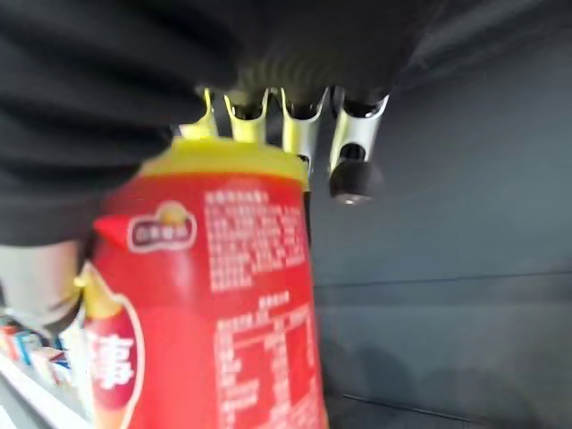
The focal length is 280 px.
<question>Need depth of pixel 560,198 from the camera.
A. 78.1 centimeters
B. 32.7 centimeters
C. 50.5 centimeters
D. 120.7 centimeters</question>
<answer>B</answer>
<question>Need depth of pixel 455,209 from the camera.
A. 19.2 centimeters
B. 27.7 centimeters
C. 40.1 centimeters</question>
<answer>C</answer>
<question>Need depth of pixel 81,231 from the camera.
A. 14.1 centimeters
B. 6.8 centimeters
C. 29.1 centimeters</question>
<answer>B</answer>
